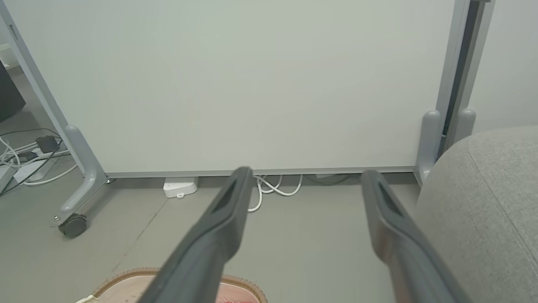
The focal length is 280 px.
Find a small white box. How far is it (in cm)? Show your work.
Location: (181, 186)
Edge pixels: (163, 188), (197, 187)
Apparent size = √((197 - 163)² + (188 - 187)²) = 34 px
True size ≈ 9.9 cm
Distance from the camera = focal length · true size / apparent size = 280 · 9.9 / 34 = 81.5 cm
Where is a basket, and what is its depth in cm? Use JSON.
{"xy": [113, 300], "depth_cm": 43.9}
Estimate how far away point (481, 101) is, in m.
0.629
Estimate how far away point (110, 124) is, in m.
0.732
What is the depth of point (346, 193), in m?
0.800
